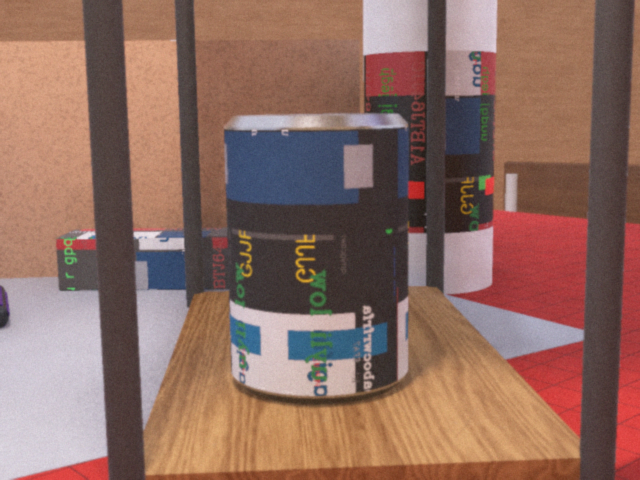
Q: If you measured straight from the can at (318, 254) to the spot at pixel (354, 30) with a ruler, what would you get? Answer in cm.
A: Approximately 320.0 cm.
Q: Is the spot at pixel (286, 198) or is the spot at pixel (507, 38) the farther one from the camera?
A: The spot at pixel (507, 38).
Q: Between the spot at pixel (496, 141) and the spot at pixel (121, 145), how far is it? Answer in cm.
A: Looks like 347.1 cm.
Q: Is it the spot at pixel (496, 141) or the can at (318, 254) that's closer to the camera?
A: I'd say the can at (318, 254).
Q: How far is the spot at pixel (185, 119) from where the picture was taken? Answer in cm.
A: Maybe 51.2 cm.
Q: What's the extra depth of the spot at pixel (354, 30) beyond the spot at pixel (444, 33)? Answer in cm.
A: About 288.8 cm.
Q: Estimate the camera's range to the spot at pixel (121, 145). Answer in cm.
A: That's 25.0 cm.
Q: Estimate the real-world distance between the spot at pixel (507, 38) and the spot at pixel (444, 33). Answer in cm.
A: Around 319.2 cm.
